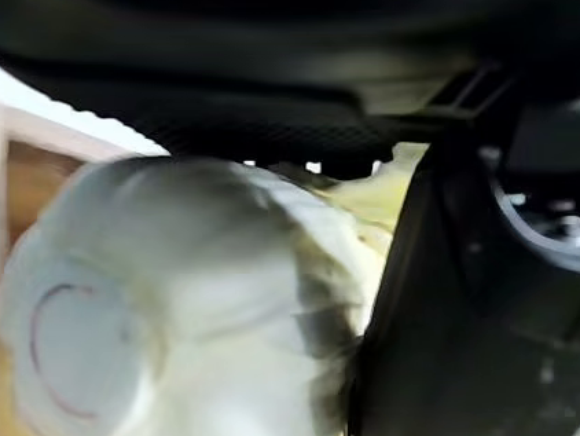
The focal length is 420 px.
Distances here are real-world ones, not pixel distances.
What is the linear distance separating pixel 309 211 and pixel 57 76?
4.7 centimetres

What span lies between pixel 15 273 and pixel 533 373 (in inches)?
3.65

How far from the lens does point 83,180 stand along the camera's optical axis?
0.080 meters

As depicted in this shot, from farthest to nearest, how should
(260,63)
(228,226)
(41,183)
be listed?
(41,183), (228,226), (260,63)

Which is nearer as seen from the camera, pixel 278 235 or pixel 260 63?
pixel 260 63

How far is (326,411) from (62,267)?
5.6cm

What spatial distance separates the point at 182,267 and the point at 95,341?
2.0 cm

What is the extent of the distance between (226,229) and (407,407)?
0.043 metres

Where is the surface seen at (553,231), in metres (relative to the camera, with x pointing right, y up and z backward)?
(0.030, -0.002, -0.046)

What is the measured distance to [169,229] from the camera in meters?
0.072

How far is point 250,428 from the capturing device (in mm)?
73

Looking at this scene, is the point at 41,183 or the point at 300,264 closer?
the point at 300,264

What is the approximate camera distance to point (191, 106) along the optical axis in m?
0.066

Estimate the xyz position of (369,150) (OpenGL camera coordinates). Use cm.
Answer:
(1.5, 1.2, -8.0)

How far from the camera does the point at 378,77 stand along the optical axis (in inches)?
2.16

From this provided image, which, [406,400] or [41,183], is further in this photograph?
[41,183]

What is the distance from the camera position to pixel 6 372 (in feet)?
0.309

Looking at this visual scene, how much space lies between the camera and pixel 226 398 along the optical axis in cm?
7.1

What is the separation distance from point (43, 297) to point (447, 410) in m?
0.073

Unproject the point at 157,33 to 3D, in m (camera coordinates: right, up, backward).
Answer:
(-0.015, 0.021, -0.051)

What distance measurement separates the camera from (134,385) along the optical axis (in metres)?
0.068

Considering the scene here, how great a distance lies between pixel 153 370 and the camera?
0.222ft

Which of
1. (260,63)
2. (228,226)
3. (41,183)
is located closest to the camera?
(260,63)
